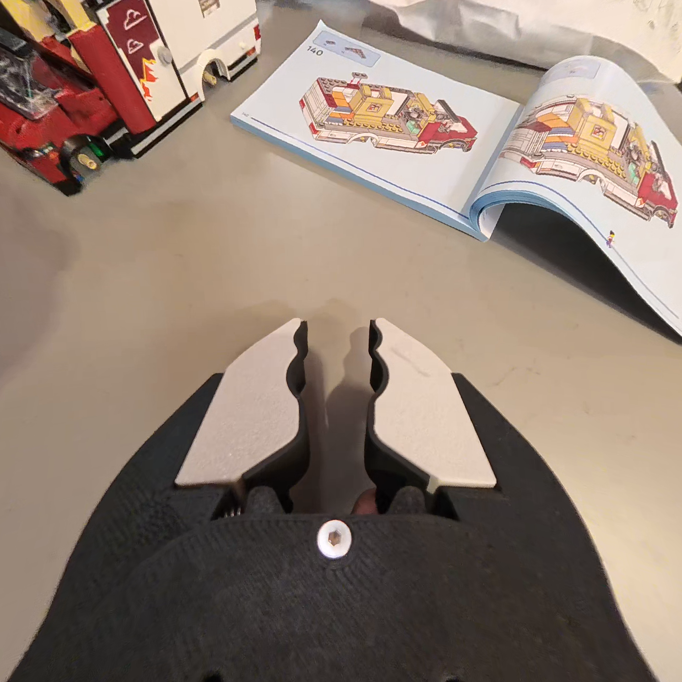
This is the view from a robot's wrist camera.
Depth-wise, of the open instruction booklet at (424, 122) and the surface at (64, 520), the nearer is the surface at (64, 520).
The range from the camera to the surface at (478, 369) is 6.4in.
When the surface at (508, 670) and the surface at (389, 226) are compared by distance to the camera, the closer is the surface at (508, 670).
From the viewpoint of this photo, the surface at (18, 632) is 4.7in away.
The depth of the surface at (596, 140) is 6.3in.
